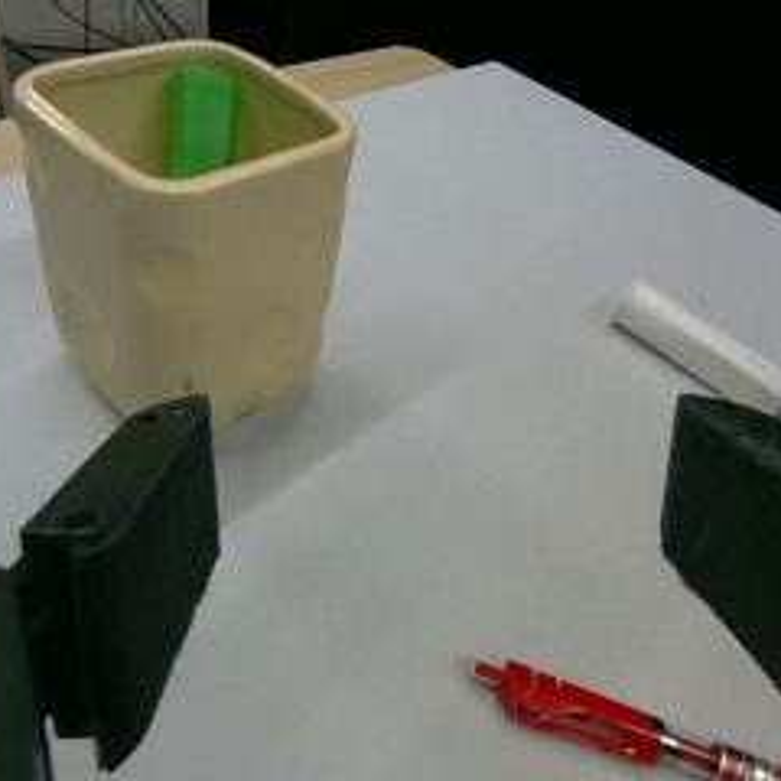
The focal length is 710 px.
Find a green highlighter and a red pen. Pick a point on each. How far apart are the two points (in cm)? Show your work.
Green highlighter: at (200, 135), depth ≈ 24.6 cm
Red pen: at (545, 701), depth ≈ 21.2 cm
Difference across the image ≈ 21.5 cm
Depth difference = 24.6 - 21.2 = 3.4 cm
Straight-line distance = √(difference across the image² + depth difference²) = √(21.5² + 3.4²) = 21.8 cm
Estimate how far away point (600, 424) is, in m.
0.315
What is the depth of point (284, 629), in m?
0.223
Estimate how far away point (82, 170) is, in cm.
19.3
